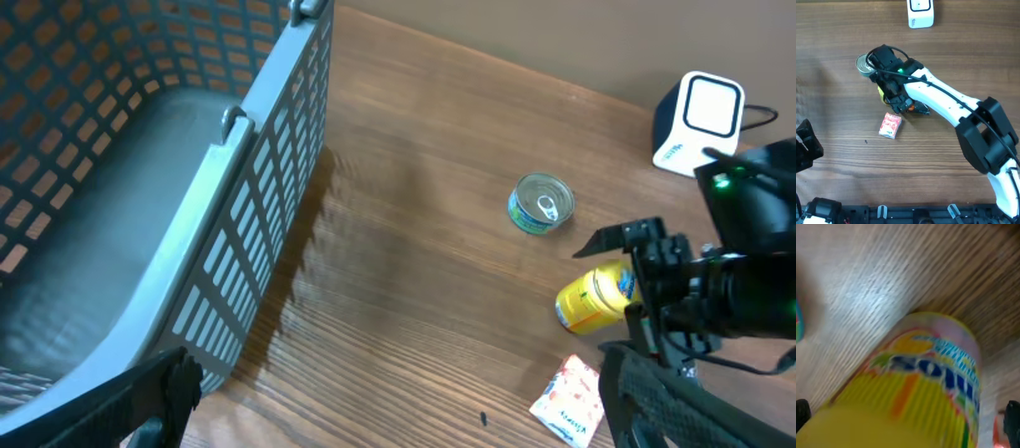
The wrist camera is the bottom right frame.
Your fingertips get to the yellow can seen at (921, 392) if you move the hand 0.5 cm to the right, 2.9 cm up and 2.2 cm back.
